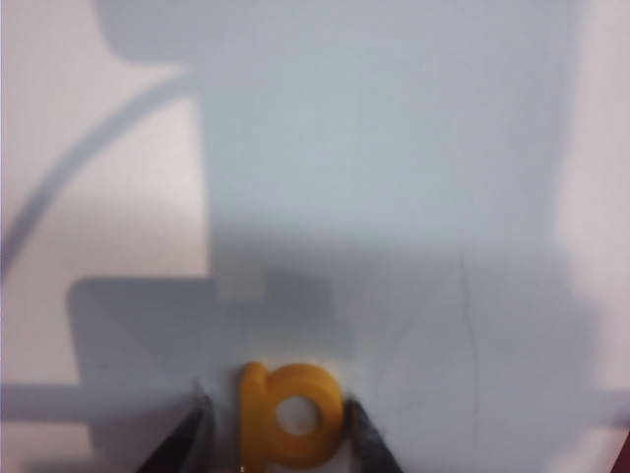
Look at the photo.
[request] Give the depth of the surface at (508, 347) relative to the camera.
[a] 16 centimetres
[b] 10 centimetres
[c] 28 centimetres
[d] 6 centimetres
[reply] [b]
[request] How far is the surface at (34, 166) from where the picture was taken?
[a] 89 centimetres
[b] 41 centimetres
[c] 19 centimetres
[d] 9 centimetres
[reply] [d]
[request] Let me check the distance from the surface at (508, 347) to the surface at (17, 73).
[a] 23 centimetres
[b] 11 centimetres
[reply] [b]
[request] Distance of the surface at (428, 446) from camera < 16 centimetres?
[a] Yes
[b] No
[reply] [a]
[request] How distant is the surface at (34, 166) from the surface at (428, 446)?
[a] 6 centimetres
[b] 10 centimetres
[c] 4 centimetres
[reply] [b]
[request] What's the camera's distance to the surface at (17, 73)?
[a] 8 centimetres
[b] 12 centimetres
[c] 5 centimetres
[reply] [a]
[request] Need depth of the surface at (223, 230) from the camera.
[a] 17 centimetres
[b] 9 centimetres
[c] 5 centimetres
[reply] [b]
